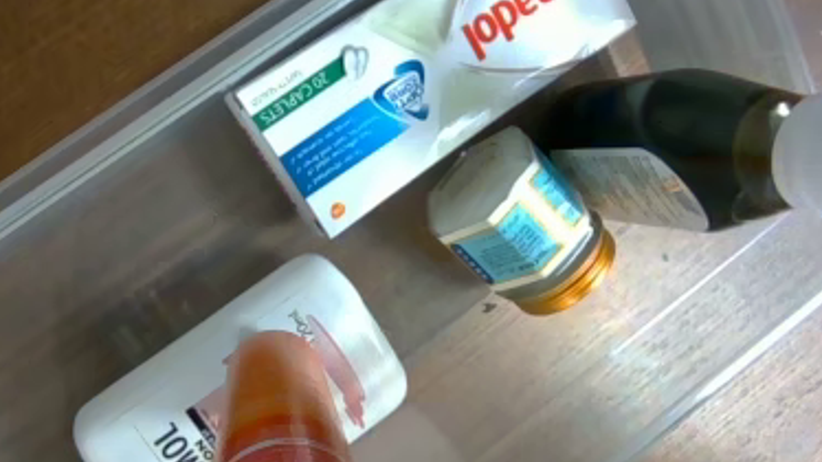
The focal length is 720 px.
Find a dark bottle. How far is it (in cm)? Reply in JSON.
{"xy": [693, 150], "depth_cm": 19.3}
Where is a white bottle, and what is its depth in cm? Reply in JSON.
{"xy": [146, 425], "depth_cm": 20.9}
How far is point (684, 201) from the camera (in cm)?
20.6
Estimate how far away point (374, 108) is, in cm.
21.1
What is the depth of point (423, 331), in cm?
26.5
